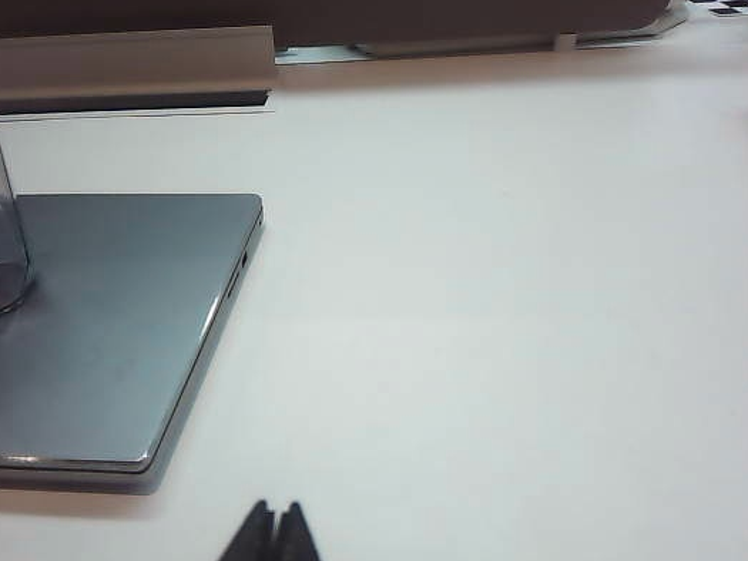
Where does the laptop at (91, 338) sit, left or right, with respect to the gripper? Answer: left
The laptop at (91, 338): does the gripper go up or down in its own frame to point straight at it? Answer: down
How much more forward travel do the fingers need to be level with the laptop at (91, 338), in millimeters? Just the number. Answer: 192
